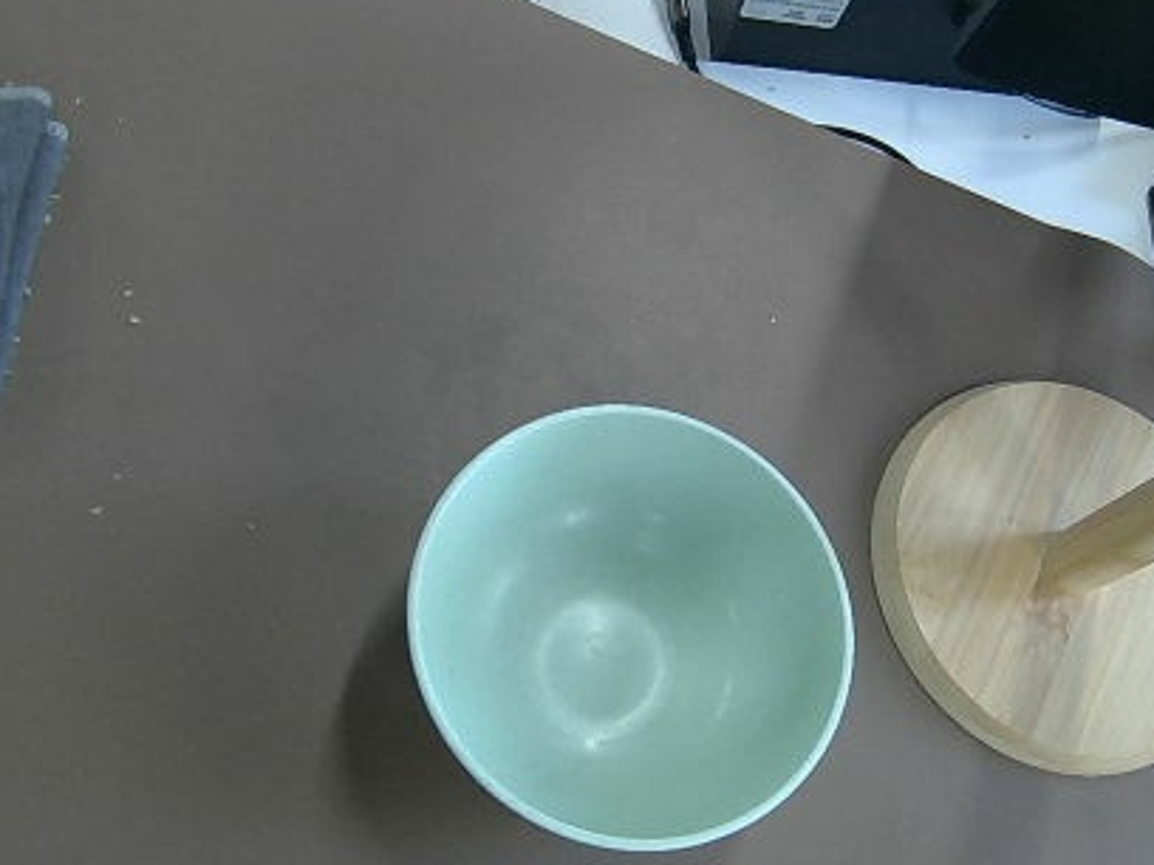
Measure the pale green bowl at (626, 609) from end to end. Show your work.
Actual span ≈ 13.3 cm
Edges: (528, 424), (732, 831)
Apparent span = sqrt((732 - 528)^2 + (831 - 424)^2) = 455 px
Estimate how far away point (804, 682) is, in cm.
39.9
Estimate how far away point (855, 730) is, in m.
0.448
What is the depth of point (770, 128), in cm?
52.8
